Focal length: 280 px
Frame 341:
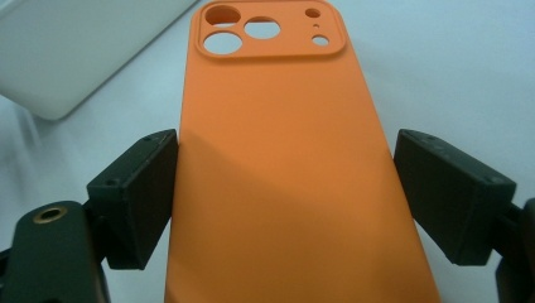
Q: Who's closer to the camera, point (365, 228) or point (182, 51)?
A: point (365, 228)
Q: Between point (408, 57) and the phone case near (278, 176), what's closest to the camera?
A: phone case near (278, 176)
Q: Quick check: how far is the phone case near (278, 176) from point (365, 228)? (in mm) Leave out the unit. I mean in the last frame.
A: 28
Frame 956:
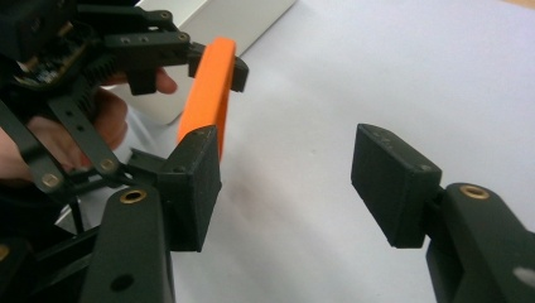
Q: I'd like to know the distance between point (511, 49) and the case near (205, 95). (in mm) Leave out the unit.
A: 304
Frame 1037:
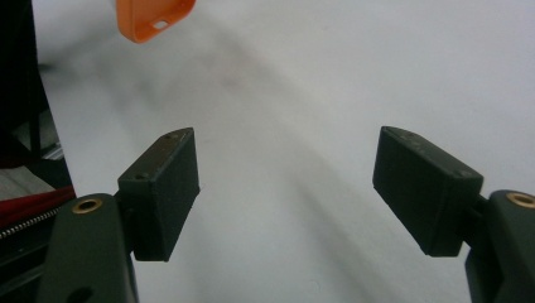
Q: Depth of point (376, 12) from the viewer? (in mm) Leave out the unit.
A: 240
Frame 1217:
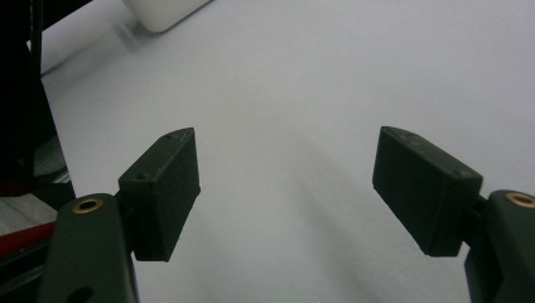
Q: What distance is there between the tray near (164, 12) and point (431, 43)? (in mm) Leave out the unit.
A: 278
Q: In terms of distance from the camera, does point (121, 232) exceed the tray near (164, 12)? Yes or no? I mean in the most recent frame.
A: no
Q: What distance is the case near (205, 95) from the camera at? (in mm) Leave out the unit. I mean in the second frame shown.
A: 127
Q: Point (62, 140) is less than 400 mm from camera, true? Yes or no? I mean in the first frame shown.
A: yes
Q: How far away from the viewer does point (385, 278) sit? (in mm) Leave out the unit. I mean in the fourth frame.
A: 137
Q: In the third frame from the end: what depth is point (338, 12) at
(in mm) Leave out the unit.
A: 354
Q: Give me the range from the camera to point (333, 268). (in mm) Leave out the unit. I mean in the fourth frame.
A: 146
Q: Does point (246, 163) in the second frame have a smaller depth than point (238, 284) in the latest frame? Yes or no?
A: no
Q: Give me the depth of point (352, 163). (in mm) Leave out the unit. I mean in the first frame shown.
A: 86
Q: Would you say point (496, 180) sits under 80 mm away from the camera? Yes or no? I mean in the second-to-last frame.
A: no
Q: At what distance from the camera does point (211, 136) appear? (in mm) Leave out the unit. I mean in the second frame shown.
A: 94
